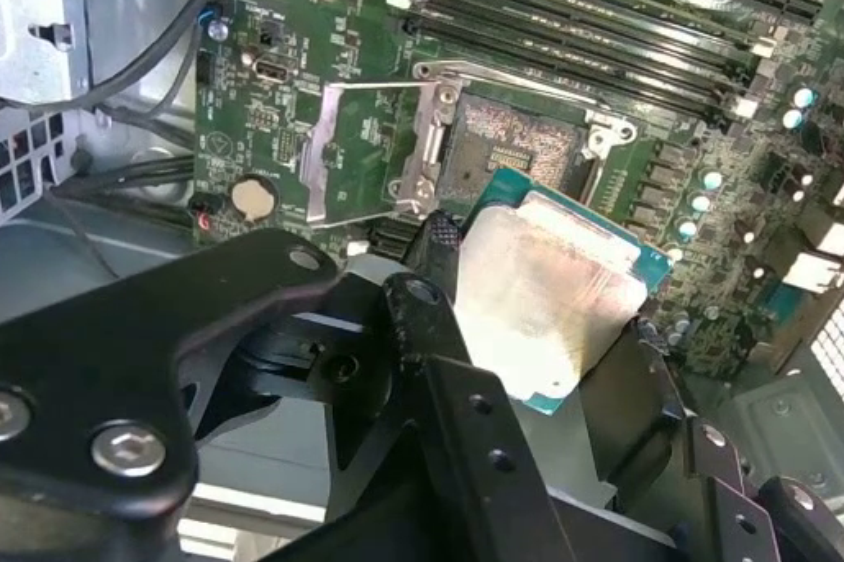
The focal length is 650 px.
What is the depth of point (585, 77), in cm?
27.9
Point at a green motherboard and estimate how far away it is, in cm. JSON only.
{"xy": [739, 59], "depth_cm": 27.1}
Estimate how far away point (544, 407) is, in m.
0.163
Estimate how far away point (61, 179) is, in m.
0.312
